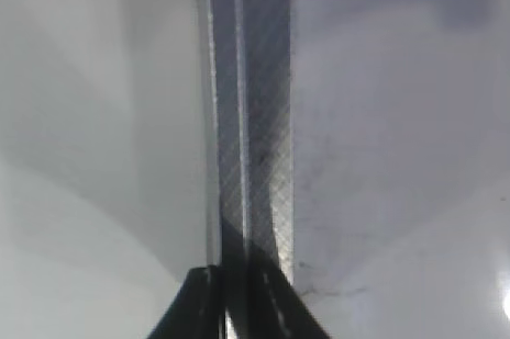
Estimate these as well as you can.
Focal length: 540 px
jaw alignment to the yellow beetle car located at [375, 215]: Yellow beetle car not found
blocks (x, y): No blocks in this image
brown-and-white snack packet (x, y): Brown-and-white snack packet not visible
